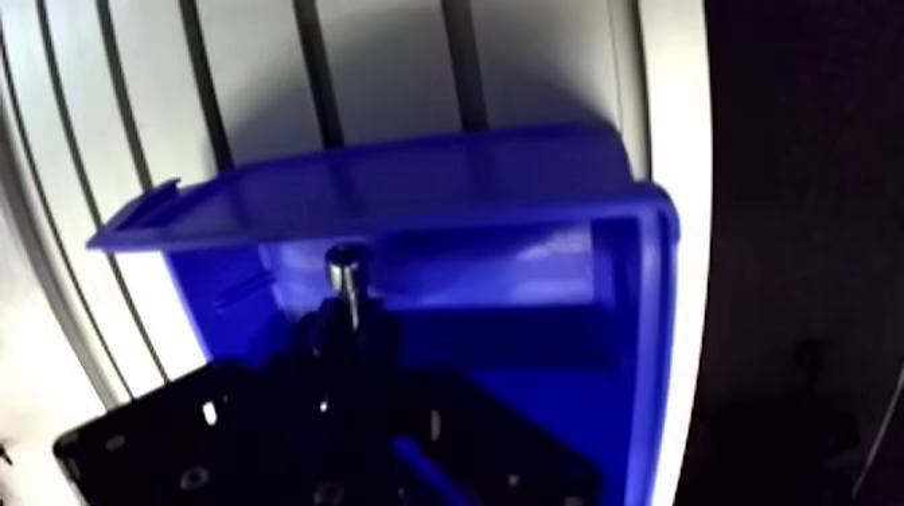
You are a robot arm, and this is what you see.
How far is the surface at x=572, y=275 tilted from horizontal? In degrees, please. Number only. 3
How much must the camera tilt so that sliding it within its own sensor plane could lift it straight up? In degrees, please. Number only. 61
